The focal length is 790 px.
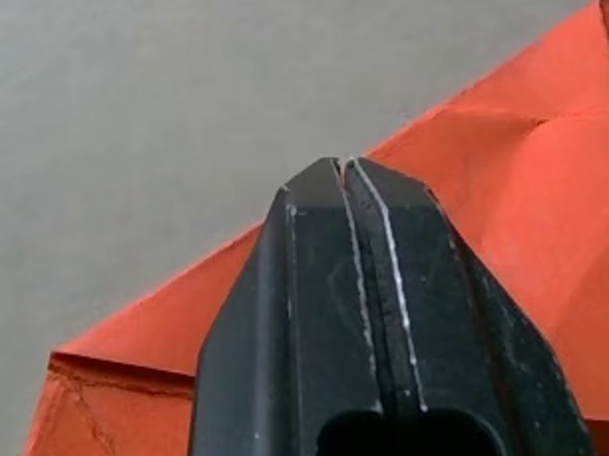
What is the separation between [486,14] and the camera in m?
0.124

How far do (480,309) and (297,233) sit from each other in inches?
0.71

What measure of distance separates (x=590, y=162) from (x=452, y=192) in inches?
0.79

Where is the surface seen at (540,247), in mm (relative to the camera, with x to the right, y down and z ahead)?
(30, 2, 101)

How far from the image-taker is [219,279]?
99 millimetres

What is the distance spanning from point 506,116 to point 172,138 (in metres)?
0.048

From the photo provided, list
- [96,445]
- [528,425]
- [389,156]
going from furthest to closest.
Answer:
[389,156], [96,445], [528,425]

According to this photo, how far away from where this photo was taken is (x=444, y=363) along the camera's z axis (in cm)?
6.3

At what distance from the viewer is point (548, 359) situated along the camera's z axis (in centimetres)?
6.7

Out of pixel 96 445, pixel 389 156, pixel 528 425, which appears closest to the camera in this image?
pixel 528 425

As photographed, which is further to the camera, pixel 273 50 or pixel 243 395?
pixel 273 50

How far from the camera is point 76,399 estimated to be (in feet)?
0.295

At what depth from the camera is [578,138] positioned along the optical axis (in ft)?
0.362

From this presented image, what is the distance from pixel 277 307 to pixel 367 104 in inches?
2.11

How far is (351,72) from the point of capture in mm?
117

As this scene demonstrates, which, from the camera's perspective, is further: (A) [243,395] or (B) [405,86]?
(B) [405,86]

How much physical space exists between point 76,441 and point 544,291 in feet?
0.186

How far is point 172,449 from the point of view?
0.086 metres

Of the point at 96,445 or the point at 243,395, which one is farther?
the point at 96,445

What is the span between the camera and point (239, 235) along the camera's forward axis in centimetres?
10.2

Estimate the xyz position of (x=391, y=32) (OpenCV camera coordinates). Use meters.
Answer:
(0.014, -0.031, 0.121)

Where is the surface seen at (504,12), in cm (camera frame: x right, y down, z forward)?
(3.3, -3.5, 12.5)
